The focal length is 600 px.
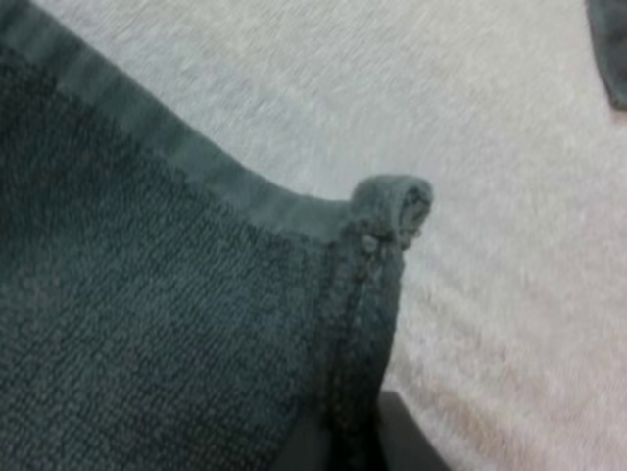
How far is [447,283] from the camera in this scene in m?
0.35

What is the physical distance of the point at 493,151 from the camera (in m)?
0.38

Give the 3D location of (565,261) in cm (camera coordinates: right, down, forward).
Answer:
(14.9, 1.1, 36.5)

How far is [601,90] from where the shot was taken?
40.6 cm

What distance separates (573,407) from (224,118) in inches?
10.35

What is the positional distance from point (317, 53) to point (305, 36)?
0.56 inches

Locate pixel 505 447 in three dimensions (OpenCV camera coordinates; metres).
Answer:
(0.099, 0.110, 0.325)

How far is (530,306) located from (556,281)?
0.03m

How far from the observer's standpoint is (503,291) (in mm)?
353

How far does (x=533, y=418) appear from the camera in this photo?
0.33m

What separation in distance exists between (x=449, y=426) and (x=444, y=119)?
0.19m

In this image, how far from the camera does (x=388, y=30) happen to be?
39.8 centimetres

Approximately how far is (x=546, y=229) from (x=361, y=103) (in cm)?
13.9

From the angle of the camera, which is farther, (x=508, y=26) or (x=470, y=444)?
(x=508, y=26)

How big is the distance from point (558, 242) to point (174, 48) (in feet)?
0.87

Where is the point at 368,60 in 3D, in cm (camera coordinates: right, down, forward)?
(3.1, -11.9, 39.0)

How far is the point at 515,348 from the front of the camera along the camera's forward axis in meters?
0.34

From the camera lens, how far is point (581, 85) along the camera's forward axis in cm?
40.5

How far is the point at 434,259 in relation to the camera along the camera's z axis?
354 mm
